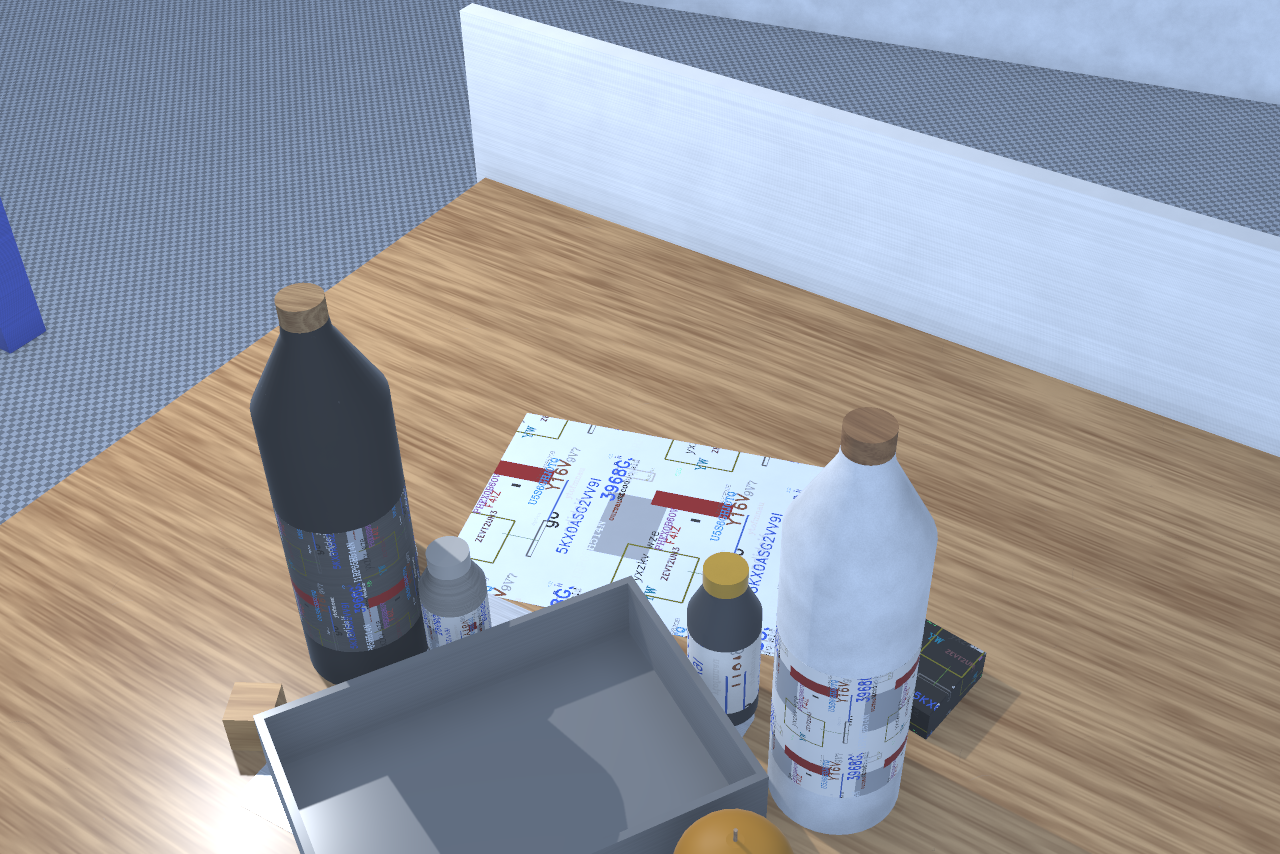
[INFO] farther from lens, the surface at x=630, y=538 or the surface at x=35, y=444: The surface at x=35, y=444.
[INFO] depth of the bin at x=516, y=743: 102.8 centimetres.
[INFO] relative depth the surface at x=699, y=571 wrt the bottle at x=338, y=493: 20.4 centimetres.
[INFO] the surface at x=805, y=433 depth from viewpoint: 127.4 centimetres.
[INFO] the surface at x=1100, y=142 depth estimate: 283.1 centimetres.
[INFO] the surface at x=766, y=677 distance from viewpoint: 107.3 centimetres.
